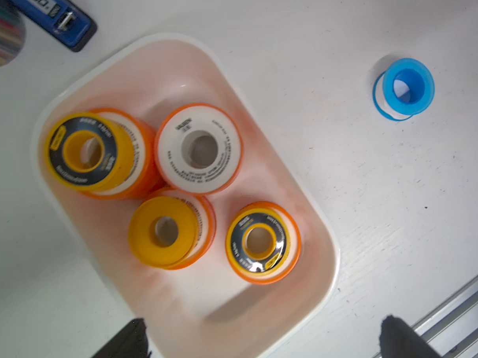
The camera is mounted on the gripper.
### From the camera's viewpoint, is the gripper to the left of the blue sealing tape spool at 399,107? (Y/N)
Y

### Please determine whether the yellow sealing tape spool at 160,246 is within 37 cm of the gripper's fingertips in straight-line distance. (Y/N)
Y

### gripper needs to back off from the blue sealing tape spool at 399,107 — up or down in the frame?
down

